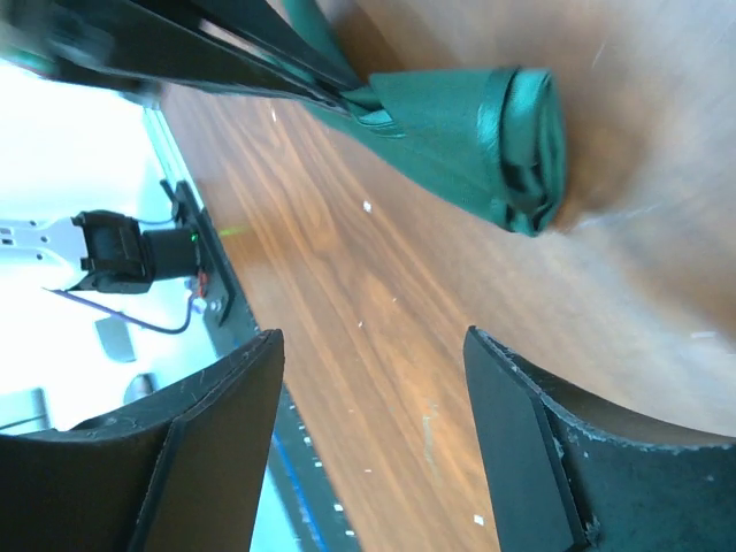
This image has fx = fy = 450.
By my estimate, the spot at 276,62 is 7.0 inches from the camera.
The range from the camera to the spot at 432,155 is 7.4 inches.
The camera is separated from the spot at 592,240 by 7.8 inches.
From the lens, the spot at 263,255 is about 18.0 inches away.
From where the picture was taken, the spot at 8,365 is about 80.3 inches away.
